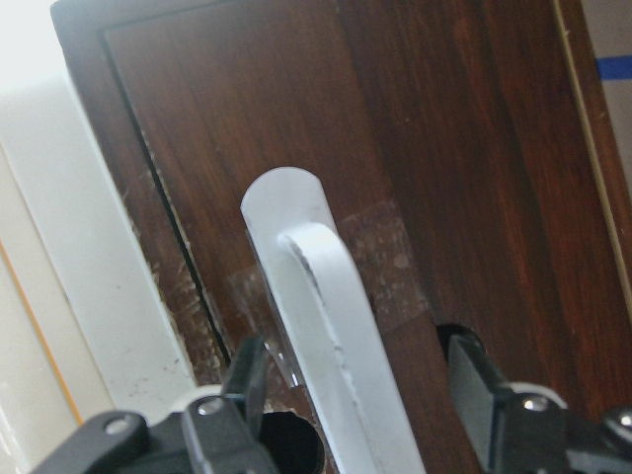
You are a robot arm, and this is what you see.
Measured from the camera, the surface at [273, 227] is 158 mm away.
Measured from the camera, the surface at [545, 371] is 205 mm away.
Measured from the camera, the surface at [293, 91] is 163 mm away.
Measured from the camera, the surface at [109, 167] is 150 mm away.
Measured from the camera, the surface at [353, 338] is 136 mm away.
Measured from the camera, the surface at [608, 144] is 206 mm away.
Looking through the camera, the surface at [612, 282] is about 212 mm away.
